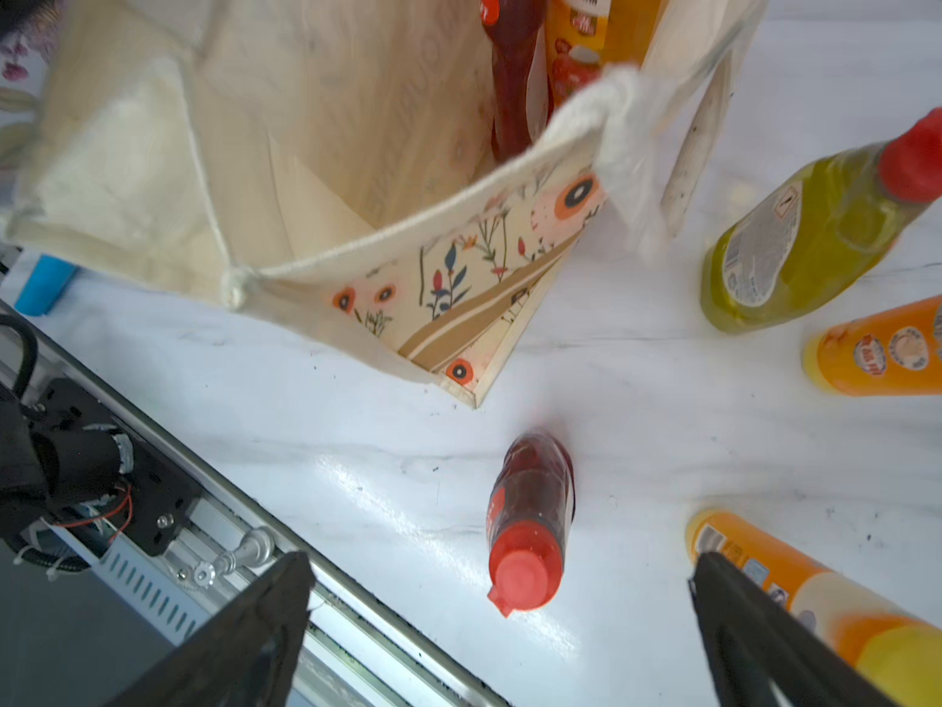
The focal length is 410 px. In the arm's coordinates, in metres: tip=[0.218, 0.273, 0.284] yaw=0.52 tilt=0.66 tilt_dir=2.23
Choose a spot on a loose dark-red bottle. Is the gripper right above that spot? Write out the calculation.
Loose dark-red bottle: at (530, 502)
Going straight down, the gripper lands at: (523, 506)
Gap right in the image: about 0.004 m
Gap up in the image: about 0.000 m
Image right, in the arm's axes = (cos(yaw), sin(yaw)) = (cos(0.52), sin(0.52)) = (0.868, 0.497)
Image up, in the arm's axes = (-sin(yaw), cos(yaw)) = (-0.497, 0.868)
Move = gap right * image right + gap up * image up = 0.004 * (0.868, 0.497) + 0.000 * (-0.497, 0.868) = (0.003, 0.002) m
New position = tip + move = (0.218, 0.273) + (0.003, 0.002) = (0.221, 0.275) m
Length of the move = sqrt(0.003^2 + 0.002^2) = 0.004 m
Lined up (within 0.02 m)? 0.004 < 0.02, so yes
